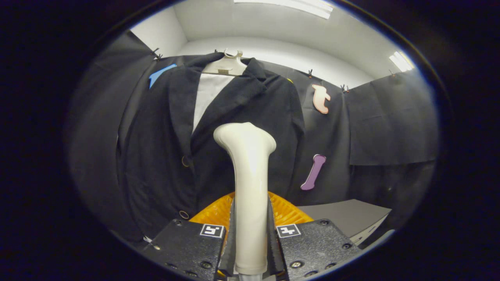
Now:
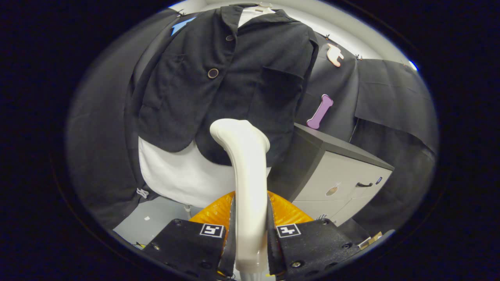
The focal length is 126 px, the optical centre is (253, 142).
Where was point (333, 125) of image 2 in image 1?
[328, 181]
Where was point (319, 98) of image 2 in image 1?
[311, 161]
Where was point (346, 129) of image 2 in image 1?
[342, 179]
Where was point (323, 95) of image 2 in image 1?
[315, 156]
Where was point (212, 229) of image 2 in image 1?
on the gripper
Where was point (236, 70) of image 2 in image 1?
hidden
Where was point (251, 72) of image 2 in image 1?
hidden
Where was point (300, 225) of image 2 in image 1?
on the gripper
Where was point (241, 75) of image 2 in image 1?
hidden
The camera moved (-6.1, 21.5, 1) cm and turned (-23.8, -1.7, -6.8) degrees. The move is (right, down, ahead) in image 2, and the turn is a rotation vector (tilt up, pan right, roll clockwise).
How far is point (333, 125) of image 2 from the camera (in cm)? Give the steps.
In image 1: (328, 181)
Lens distortion: too large to triangulate
Depth by eye ~ 86.7 cm
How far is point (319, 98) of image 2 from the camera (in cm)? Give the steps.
In image 1: (311, 161)
Lens distortion: too large to triangulate
Depth by eye ~ 76.9 cm
